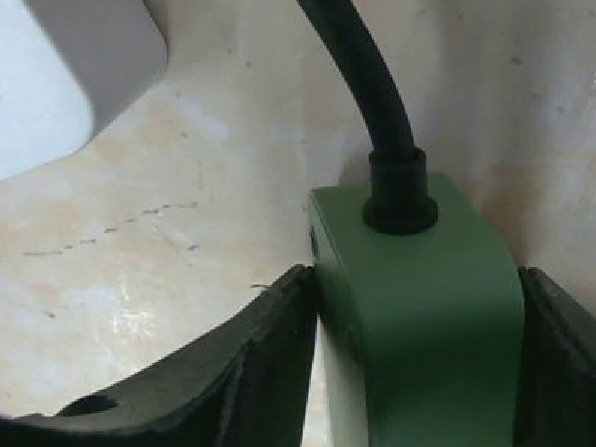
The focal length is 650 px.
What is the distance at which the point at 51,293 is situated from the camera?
0.612 ft

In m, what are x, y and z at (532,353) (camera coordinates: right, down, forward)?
(0.042, 0.023, 0.113)

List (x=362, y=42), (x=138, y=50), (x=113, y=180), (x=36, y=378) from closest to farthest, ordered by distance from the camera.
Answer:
(x=362, y=42) → (x=138, y=50) → (x=113, y=180) → (x=36, y=378)

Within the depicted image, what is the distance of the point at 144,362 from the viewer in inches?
7.66

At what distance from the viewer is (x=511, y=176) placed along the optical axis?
0.138 meters

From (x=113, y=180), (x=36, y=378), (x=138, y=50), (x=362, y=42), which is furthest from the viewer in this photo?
(x=36, y=378)

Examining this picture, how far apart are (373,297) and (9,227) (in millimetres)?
110

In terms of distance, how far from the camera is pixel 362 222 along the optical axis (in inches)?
4.82

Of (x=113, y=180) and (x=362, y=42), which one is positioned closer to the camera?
(x=362, y=42)

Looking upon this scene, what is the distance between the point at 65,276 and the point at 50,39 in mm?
90

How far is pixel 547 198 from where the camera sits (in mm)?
139

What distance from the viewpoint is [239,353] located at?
90mm

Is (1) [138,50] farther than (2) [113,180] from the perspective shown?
No

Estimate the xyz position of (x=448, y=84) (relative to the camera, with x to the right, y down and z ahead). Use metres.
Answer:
(0.031, -0.029, 0.129)

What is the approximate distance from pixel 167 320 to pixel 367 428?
0.085 meters

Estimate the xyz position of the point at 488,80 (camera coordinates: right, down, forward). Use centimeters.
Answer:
(3.9, -2.9, 12.7)

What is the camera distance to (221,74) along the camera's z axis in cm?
13.9

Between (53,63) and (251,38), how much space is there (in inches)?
1.59

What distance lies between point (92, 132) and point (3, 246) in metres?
0.081

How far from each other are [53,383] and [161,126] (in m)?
0.098

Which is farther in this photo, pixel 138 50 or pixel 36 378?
pixel 36 378

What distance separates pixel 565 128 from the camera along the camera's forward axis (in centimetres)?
12.9

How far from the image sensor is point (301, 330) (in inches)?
4.95
